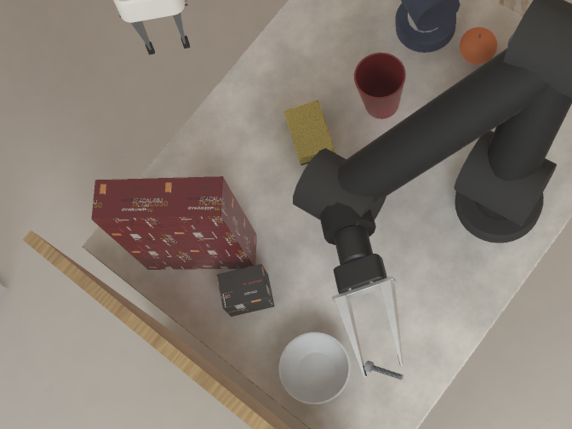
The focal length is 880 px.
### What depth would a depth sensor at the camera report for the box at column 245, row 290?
about 139 cm

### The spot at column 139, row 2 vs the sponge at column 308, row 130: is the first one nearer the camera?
yep

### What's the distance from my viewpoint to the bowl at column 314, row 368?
about 140 cm

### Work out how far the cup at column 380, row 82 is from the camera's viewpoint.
about 152 cm

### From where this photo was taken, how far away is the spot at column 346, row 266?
about 131 cm

